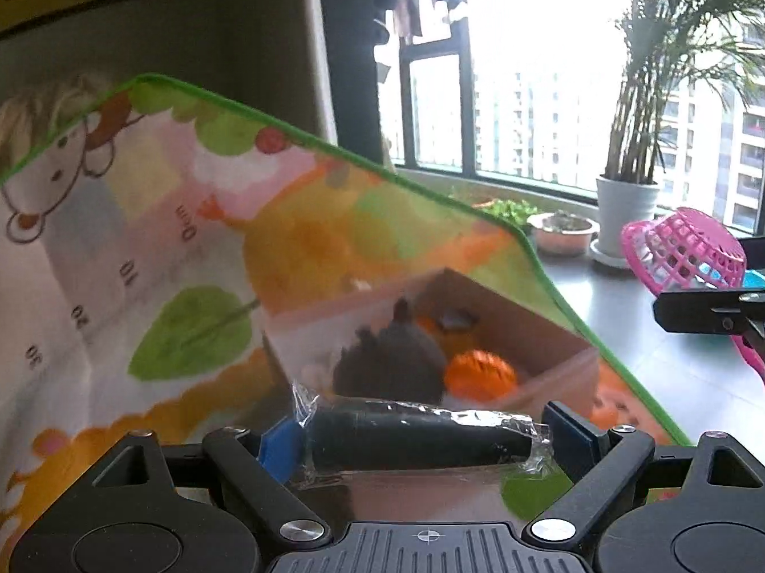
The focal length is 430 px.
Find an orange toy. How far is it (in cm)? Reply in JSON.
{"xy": [477, 376], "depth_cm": 30.0}
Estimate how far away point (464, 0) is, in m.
2.222
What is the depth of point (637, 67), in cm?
149.5
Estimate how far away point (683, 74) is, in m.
1.428
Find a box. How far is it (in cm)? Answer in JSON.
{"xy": [531, 337], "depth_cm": 34.0}
